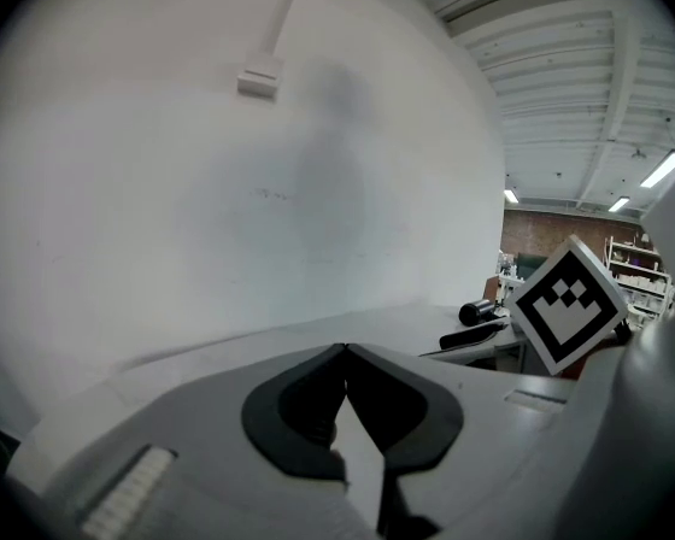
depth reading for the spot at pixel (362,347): 10 cm
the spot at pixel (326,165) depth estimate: 40 cm
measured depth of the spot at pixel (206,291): 34 cm
